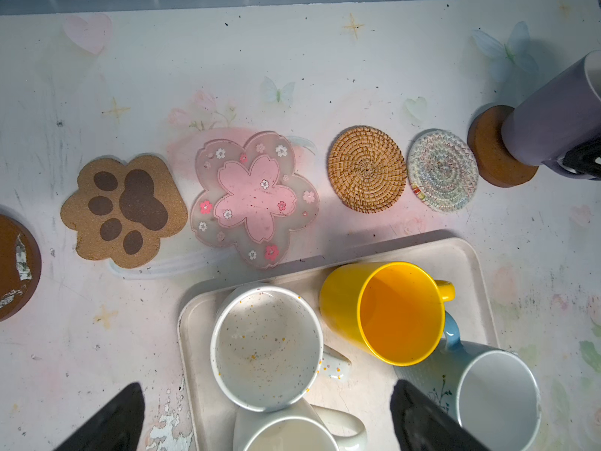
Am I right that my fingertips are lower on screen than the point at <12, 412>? No.
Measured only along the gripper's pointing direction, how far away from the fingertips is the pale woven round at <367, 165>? 26.9 cm along the approach axis.
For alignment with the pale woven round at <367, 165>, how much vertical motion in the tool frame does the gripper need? Around 2.0 cm up, I think.
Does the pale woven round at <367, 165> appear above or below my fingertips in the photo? In the photo, the pale woven round at <367, 165> is above the fingertips.
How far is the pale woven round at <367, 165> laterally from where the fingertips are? 12.8 cm right, more or less.
